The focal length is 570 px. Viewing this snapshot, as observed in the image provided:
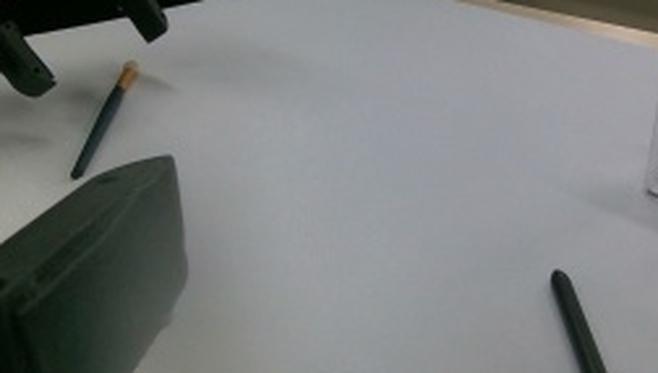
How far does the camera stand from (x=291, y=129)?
34.6cm

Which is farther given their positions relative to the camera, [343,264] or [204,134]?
[204,134]

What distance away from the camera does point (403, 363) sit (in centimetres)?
18.8

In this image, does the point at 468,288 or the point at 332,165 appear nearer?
the point at 468,288

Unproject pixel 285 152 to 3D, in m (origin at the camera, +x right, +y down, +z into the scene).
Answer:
(-0.023, -0.019, 0.321)

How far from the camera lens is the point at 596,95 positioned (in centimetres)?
34.1

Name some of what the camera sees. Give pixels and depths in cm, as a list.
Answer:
- black handle (591, 361): 17.1 cm

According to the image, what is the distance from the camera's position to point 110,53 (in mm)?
497

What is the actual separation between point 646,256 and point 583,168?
0.229 feet

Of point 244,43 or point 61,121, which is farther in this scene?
point 244,43

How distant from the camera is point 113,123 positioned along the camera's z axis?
1.223 ft

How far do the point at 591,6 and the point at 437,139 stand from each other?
147.3 centimetres

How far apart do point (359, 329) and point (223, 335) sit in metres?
0.048

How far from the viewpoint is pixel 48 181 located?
31.7 centimetres

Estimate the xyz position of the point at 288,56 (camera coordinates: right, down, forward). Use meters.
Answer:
(-0.031, -0.105, 0.456)

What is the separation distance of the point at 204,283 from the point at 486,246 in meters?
0.114

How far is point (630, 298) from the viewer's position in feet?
0.645

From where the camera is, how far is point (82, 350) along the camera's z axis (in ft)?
0.229
